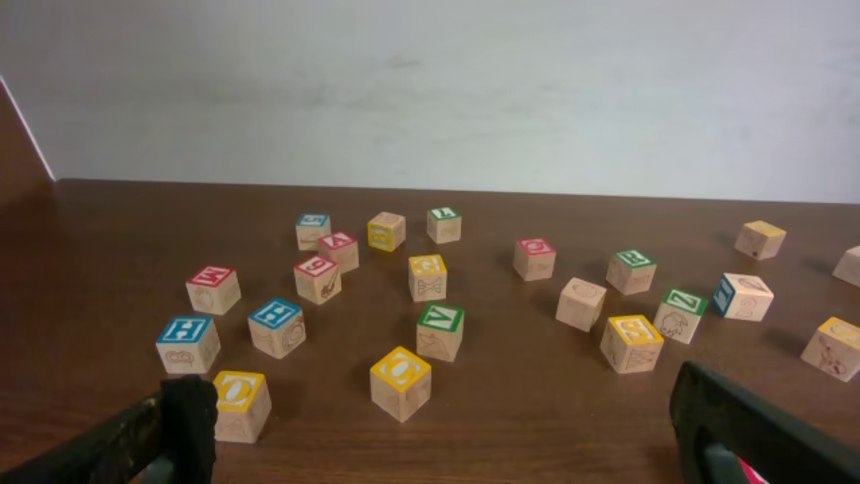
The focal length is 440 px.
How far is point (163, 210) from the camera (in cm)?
56.9
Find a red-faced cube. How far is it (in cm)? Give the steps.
Location: (317, 270)
Edge pixels: (314, 255), (321, 302)
Span in pixels = √((321 − 314)² + (302 − 255)²) = 48 px
True span ≈ 4.4 cm
Depth = focal length × true span / span in pixels = 440 × 4.4 / 48 = 40.3 cm
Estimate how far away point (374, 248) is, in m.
0.49
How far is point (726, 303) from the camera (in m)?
0.39
